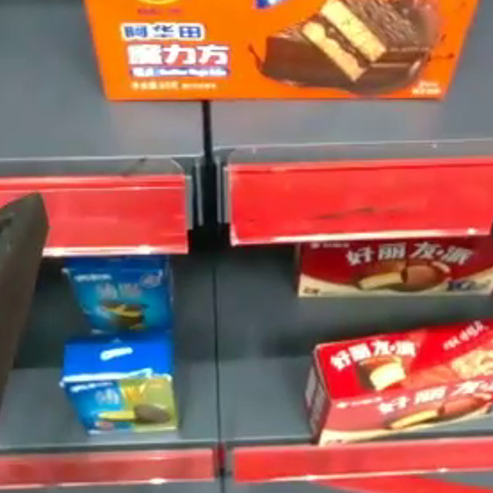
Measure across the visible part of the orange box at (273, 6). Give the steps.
True size: about 17.6 cm
Opposite edges: (88, 6), (474, 6)
Size in pixels = 474 - 88 = 386 px
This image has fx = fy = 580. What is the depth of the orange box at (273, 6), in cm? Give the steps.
Distance = focal length * true size / size in pixels = 580 * 17.6 / 386 = 26.4 cm
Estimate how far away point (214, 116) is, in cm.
29.9
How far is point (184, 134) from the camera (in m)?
0.292
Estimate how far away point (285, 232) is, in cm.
29.2
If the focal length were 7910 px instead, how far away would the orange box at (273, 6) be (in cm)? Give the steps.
Distance = focal length * true size / size in pixels = 7910 * 17.6 / 386 = 360.7 cm
